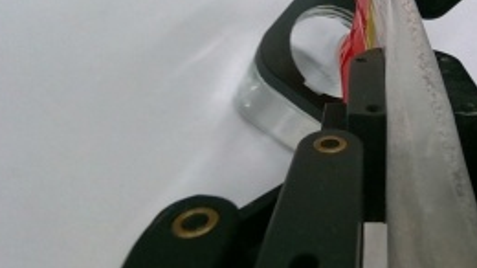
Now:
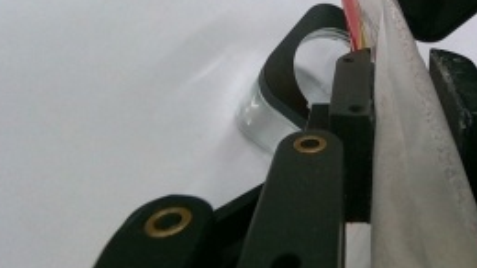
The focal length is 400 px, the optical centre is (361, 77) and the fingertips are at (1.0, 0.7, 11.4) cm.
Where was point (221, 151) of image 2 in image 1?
[219, 133]
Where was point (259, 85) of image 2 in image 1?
[256, 65]
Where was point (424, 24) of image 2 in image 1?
[425, 1]
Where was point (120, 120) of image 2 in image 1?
[115, 103]
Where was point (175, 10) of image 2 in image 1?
out of view
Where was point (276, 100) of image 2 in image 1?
[274, 79]
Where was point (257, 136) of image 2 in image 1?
[256, 118]
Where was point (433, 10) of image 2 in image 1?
out of view
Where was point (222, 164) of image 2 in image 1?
[221, 146]
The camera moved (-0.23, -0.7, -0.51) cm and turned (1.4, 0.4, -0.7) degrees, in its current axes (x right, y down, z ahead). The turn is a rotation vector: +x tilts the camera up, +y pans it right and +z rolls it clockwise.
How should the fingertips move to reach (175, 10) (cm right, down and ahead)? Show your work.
Same point in image 1: out of view, so can't triangulate
Estimated depth ≈ 28.0 cm
Right of the camera = (x - centre x) · depth / focal length = (175 - 361) · 28.0 / 400 = -13.0 cm
Down from the camera = (y - centre y) · depth / focal length = (10 - 77) · 28.0 / 400 = -4.7 cm
Offset = (right, down, depth) - fingertips = (-13.0, -4.7, 28.0) - (1.0, 0.7, 11.4) = (-14.0, -5.4, 16.6) cm
Between the fingers? no
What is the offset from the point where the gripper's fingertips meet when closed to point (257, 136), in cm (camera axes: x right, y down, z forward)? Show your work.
Same point in image 1: (256, 118)
Lens distortion: small
With the camera's turn undone = (256, 118) rotated by (-1.4, -0.4, 0.7) degrees = (252, 127)
Disparity in y = 127 - 136 = -9 px, too small to triangulate
Estimated depth ≈ 26.1 cm
Right of the camera = (x - centre x) · depth / focal length = (257 - 361) · 26.1 / 400 = -6.8 cm
Down from the camera = (y - centre y) · depth / focal length = (136 - 77) · 26.1 / 400 = 3.8 cm
Offset = (right, down, depth) - fingertips = (-6.8, 3.8, 26.1) - (1.0, 0.7, 11.4) = (-7.8, 3.1, 14.7) cm
Between the fingers? no
